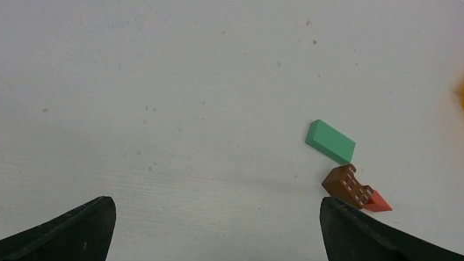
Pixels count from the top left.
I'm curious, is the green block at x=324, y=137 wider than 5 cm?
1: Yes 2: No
2
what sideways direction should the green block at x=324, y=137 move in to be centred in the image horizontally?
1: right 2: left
2
